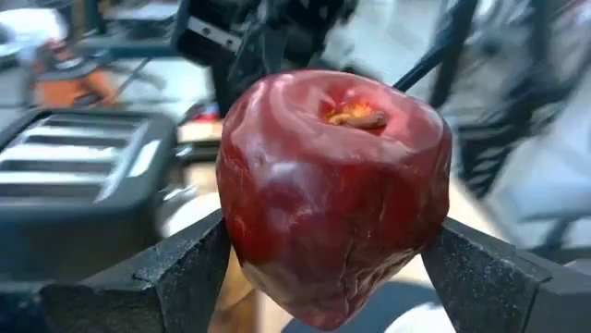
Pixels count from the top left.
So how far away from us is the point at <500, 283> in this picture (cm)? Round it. Around 7 cm.
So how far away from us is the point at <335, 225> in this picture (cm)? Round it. Around 7 cm.
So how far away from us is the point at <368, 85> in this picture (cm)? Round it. Around 9 cm.
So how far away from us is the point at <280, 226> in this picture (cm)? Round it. Around 8 cm.
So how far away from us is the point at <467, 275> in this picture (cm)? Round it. Around 8 cm.
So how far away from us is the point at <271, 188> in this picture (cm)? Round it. Around 8 cm.
